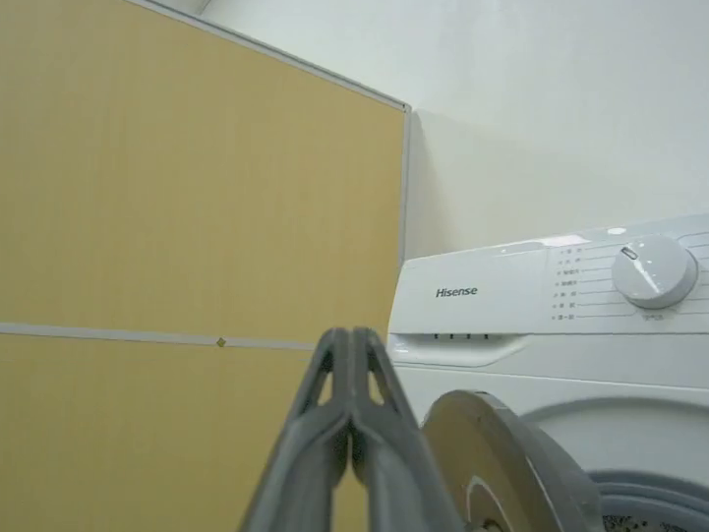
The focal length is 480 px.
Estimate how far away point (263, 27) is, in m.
1.605
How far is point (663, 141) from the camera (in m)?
0.635
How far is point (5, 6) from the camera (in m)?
0.638
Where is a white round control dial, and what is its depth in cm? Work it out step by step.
Position in the image: (655, 270)
Edge pixels: (622, 246), (685, 297)
Span in the image = √((685 − 622)² + (297 − 246)²) = 81 px
Physical span ≈ 6.0 cm
Depth = focal length × physical span ÷ span in the image = 480 × 6.0 ÷ 81 = 35.6 cm
